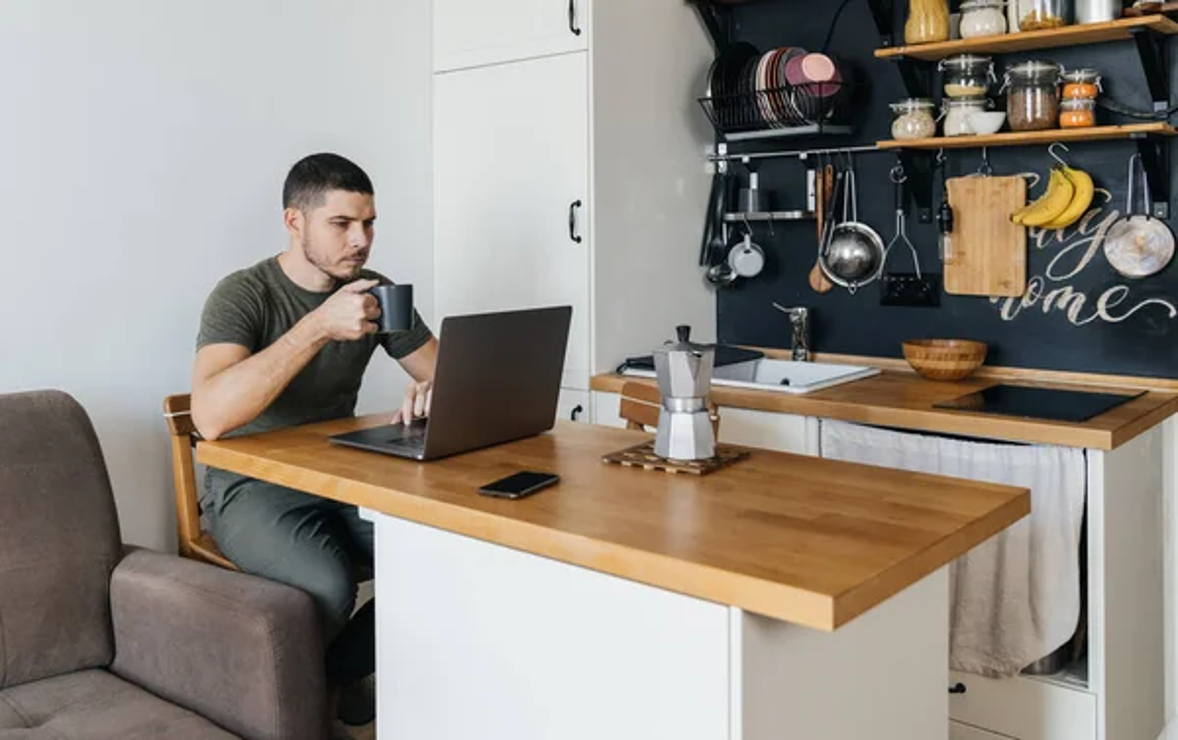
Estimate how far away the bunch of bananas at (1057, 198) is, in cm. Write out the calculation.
Edge pixels: (1079, 169), (1028, 227)
True size ≈ 19.0 cm
Size in pixels = √((1079 − 1028)² + (227 − 169)²) = 77 px
Focal length ≈ 1100 px
Distance = focal length × true size / size in pixels = 1100 × 19.0 / 77 = 271.4 cm
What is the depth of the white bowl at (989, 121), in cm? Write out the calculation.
Edge pixels: (968, 120), (1005, 120)
True size ≈ 9.2 cm
Size in pixels = 1005 − 968 = 37 px
Distance = focal length × true size / size in pixels = 1100 × 9.2 / 37 = 273.5 cm
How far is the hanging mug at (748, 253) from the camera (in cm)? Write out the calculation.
Edge pixels: (746, 233), (746, 278)
True size ≈ 13.4 cm
Size in pixels = 278 − 233 = 45 px
Distance = focal length × true size / size in pixels = 1100 × 13.4 / 45 = 327.6 cm
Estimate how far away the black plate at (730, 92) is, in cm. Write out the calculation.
Edge pixels: (737, 41), (722, 132)
True size ≈ 26.7 cm
Size in pixels = √((737 − 722)² + (132 − 41)²) = 92 px
Distance = focal length × true size / size in pixels = 1100 × 26.7 / 92 = 319.2 cm
